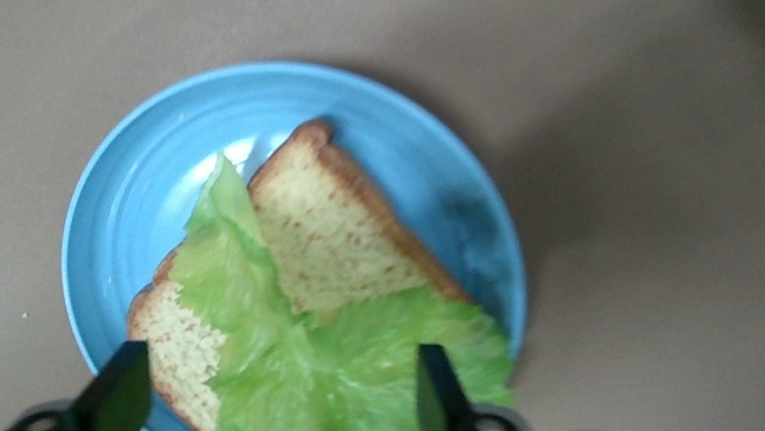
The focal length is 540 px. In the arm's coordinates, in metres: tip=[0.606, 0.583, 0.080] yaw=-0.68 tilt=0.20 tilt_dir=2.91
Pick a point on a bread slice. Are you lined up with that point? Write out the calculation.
Bread slice: at (335, 235)
Where the gripper would land: (324, 280)
Offset right in the image ≈ 0.005 m
Offset up in the image ≈ 0.019 m
Image right, in the arm's axes = (cos(yaw), sin(yaw)) = (cos(-0.68), sin(-0.68)) = (0.778, -0.629)
Image up, in the arm's axes = (-sin(yaw), cos(yaw)) = (0.629, 0.778)
Move = offset right × image right + offset up × image up = 0.005 × (0.778, -0.629) + 0.019 × (0.629, 0.778) = (0.016, 0.012) m
Target = tip + move = (0.606, 0.583) + (0.016, 0.012) = (0.622, 0.595) m
Length of the move = √(0.016² + 0.012²) = 0.02000 m
Lined up (within 0.02 m)? 0.02000 ≥ 0.02, so no
